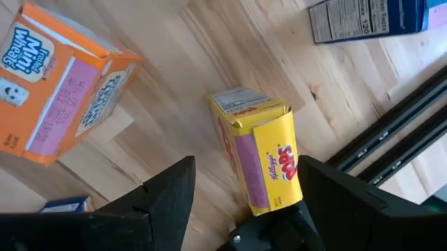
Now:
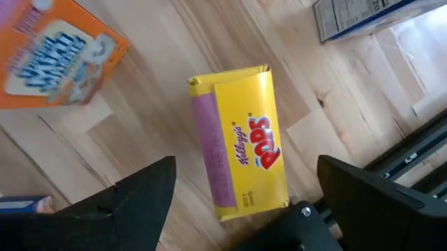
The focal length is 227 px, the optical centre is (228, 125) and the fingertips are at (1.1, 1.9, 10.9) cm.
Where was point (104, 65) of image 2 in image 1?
[125, 83]
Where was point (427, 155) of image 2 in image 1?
[397, 132]
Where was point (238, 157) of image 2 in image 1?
[271, 175]
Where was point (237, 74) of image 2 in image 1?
[268, 115]
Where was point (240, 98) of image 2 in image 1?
[271, 135]
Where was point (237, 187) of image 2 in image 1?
[270, 195]
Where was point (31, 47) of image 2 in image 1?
[93, 101]
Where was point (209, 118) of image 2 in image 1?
[249, 151]
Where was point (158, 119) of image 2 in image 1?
[176, 122]
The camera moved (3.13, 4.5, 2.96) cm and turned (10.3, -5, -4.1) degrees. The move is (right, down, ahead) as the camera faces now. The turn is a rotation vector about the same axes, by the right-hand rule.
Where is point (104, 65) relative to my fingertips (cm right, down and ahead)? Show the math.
Same point in image 1: (125, 83)
Lens distortion: small
Without the rotation = (125, 83) rotated by (-10.3, 5, 4.1) degrees = (151, 119)
Shift in y = 119 - 65 = 54 px
Pixels from centre = 119 - 125 = -6 px
Depth = (focal length · move down - pixels from centre · move ahead) / shift = (227 · 4.5 - (-6) · 2.96) / 54 = (1021.5 - (-17.76)) / 54 = 1039.26 / 54 = 19.2 cm
Right of the camera ≈ -10.6 cm
Down from the camera ≈ -5.2 cm
From the fingertips = (right, down, depth) - fingertips = (-10.6, -5.2, 19.2) - (1.1, 1.9, 10.9) = (-11.7, -7.1, 8.3) cm
Between the fingers? no
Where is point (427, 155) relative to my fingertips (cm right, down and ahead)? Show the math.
Same point in image 1: (397, 132)
Lens distortion: small
Without the rotation = (397, 132) rotated by (-10.3, 5, 4.1) degrees = (433, 190)
Shift in y = 190 - 155 = 35 px
Pixels from centre = 190 - 125 = 65 px
Depth = (focal length · move down - pixels from centre · move ahead) / shift = (227 · 4.5 - 65 · 2.96) / 35 = (1021.5 - 192.4) / 35 = 829.1 / 35 = 23.7 cm
Right of the camera ≈ 21.1 cm
Down from the camera ≈ 3.2 cm
From the fingertips = (right, down, depth) - fingertips = (21.1, 3.2, 23.7) - (1.1, 1.9, 10.9) = (20.0, 1.3, 12.8) cm
Between the fingers? no
